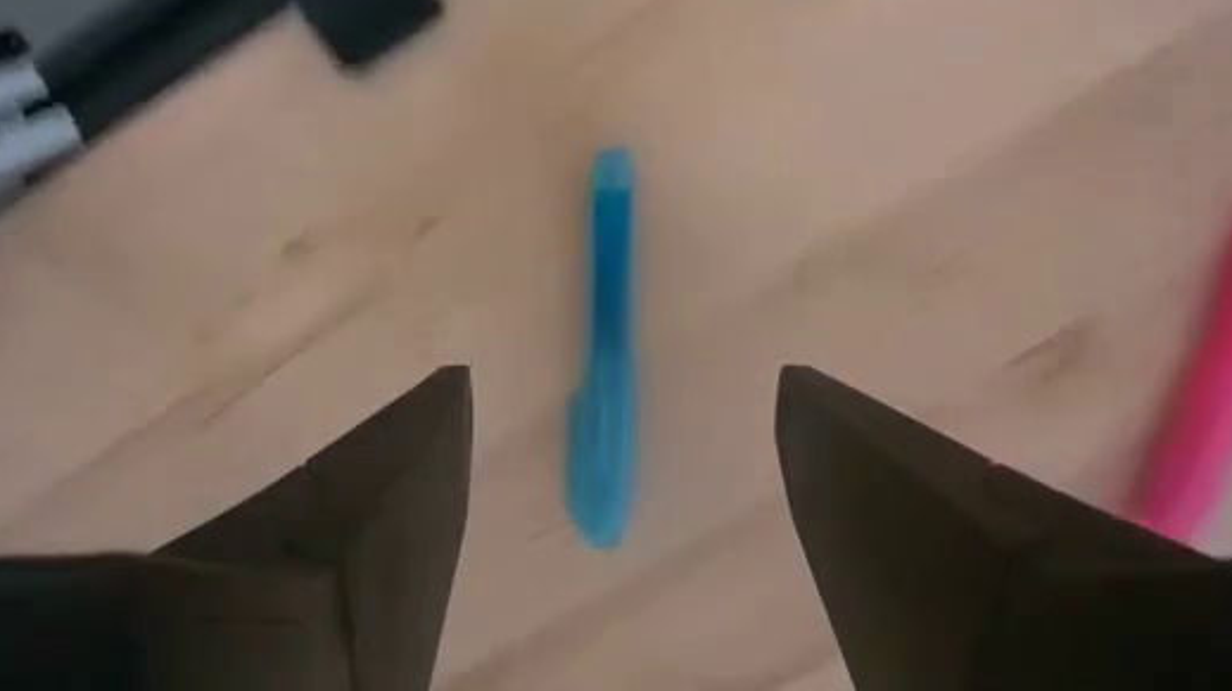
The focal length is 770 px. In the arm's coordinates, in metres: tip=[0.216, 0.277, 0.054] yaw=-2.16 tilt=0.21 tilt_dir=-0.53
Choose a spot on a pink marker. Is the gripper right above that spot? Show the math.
Pink marker: pixel (1216, 404)
Going straight down, the gripper lands at: (611, 306)
Offset right in the image ≈ 0.138 m
Offset up in the image ≈ -0.022 m
Image right, in the arm's axes = (cos(yaw), sin(yaw)) = (cos(-2.16), sin(-2.16)) = (-0.556, -0.831)
Image up, in the arm's axes = (-sin(yaw), cos(yaw)) = (0.831, -0.556)
Move = offset right · image right + offset up · image up = 0.138 · (-0.556, -0.831) + (-0.022) · (0.831, -0.556) = (-0.095, -0.102) m
Goal = tip + move = (0.216, 0.277) + (-0.095, -0.102) = (0.121, 0.175) m
Length of the move = √((-0.095)² + (-0.102)²) = 0.139 m
Lined up (within 0.02 m)? 0.139 ≥ 0.02, so no
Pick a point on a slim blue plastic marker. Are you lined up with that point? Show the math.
Slim blue plastic marker: pixel (604, 409)
Going straight down, the gripper lands at: (611, 306)
Offset right in the image ≈ -0.001 m
Offset up in the image ≈ -0.025 m
Image right, in the arm's axes = (cos(yaw), sin(yaw)) = (cos(-2.16), sin(-2.16)) = (-0.556, -0.831)
Image up, in the arm's axes = (-sin(yaw), cos(yaw)) = (0.831, -0.556)
Move = offset right · image right + offset up · image up = -0.001 · (-0.556, -0.831) + (-0.025) · (0.831, -0.556) = (-0.020, 0.015) m
Goal = tip + move = (0.216, 0.277) + (-0.020, 0.015) = (0.196, 0.292) m
Length of the move = √((-0.020)² + 0.015²) = 0.025 m
Lined up (within 0.02 m)? 0.025 ≥ 0.02, so no
